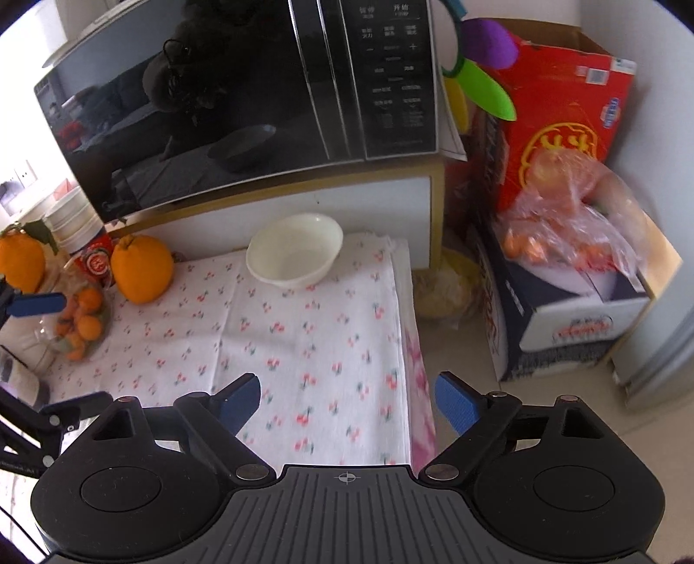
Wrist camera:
Input: What's the z-distance of the microwave at column 243, row 96 from the camera? Tell me briefly.
Output: About 25.9 cm from the camera.
Input: What's the z-distance of the cherry-print cloth at column 304, row 347 from the camera? Tell me briefly.
Output: About 32.8 cm from the camera.
Input: What's the z-distance of the spot at pixel column 440, row 300 from the camera? Tell me briefly.
Output: About 61.9 cm from the camera.
